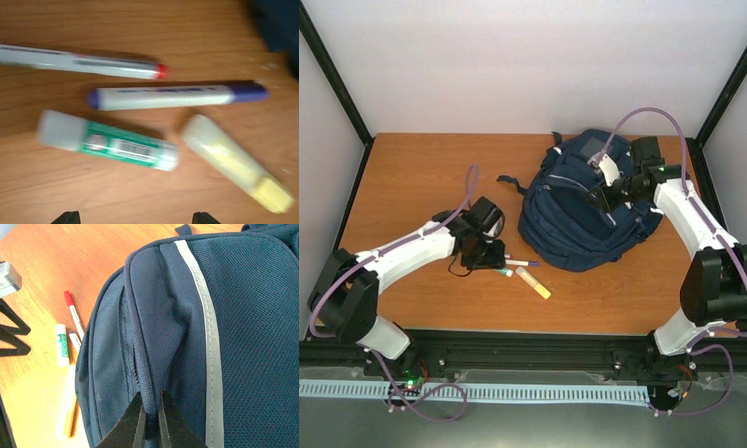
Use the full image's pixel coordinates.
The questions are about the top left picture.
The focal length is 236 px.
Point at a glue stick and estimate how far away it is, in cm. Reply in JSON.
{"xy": [108, 142], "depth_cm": 13.2}
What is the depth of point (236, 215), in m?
0.202
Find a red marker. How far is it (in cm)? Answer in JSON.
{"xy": [66, 59], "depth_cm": 12.3}
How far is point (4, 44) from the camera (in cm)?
12.1
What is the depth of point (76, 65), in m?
0.125
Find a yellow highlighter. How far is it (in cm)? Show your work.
Location: (233, 161)
Edges: (227, 178), (248, 154)
Apparent span = sqrt((248 - 227)^2 + (178 - 154)^2) = 32 px
True span: about 2.3 cm
Depth = focal length * true span / apparent span = 236 * 2.3 / 32 = 17.0 cm
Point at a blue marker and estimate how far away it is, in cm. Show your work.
Location: (176, 95)
Edges: (177, 85), (178, 106)
Apparent span = sqrt((178 - 177)^2 + (106 - 85)^2) = 21 px
True span: about 1.3 cm
Depth = focal length * true span / apparent span = 236 * 1.3 / 21 = 14.6 cm
